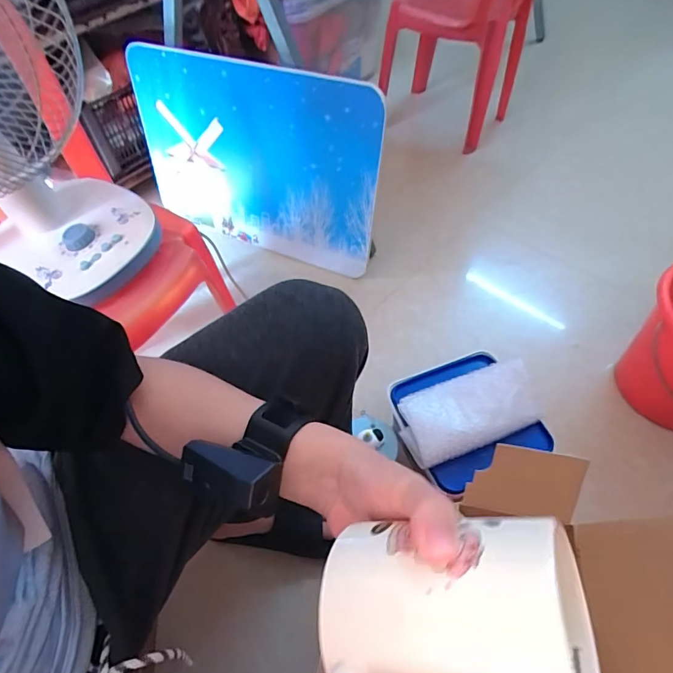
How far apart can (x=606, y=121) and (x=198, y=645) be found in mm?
1565

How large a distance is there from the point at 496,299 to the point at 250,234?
56.6cm

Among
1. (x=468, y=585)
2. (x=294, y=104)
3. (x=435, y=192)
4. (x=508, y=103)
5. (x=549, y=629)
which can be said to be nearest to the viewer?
(x=549, y=629)

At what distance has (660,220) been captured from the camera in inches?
41.94

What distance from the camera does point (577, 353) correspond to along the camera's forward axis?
0.881 m

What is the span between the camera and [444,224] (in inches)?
42.95

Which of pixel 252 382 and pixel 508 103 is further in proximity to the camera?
pixel 508 103

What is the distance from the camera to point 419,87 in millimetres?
1440

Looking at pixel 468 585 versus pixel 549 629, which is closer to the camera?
pixel 549 629

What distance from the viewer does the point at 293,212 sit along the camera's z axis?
0.934 meters

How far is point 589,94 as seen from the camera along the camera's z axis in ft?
4.584

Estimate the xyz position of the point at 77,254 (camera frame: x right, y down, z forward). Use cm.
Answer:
(-34.2, -10.7, 55.1)

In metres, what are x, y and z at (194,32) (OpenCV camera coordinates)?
(-0.345, -0.728, 1.043)

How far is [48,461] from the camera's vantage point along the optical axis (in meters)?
0.410

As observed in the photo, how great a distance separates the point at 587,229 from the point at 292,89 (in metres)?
0.757

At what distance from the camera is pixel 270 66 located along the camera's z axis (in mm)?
745

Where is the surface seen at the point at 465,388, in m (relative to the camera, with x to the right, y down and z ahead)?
(0.186, 0.077, 0.643)

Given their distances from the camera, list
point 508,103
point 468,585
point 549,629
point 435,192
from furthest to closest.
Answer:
point 508,103 → point 435,192 → point 468,585 → point 549,629

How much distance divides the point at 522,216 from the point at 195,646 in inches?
43.65

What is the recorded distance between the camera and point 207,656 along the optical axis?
587 mm

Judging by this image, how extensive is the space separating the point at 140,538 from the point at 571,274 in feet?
3.266

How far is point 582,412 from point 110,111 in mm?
1147

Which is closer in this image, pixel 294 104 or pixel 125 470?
pixel 125 470
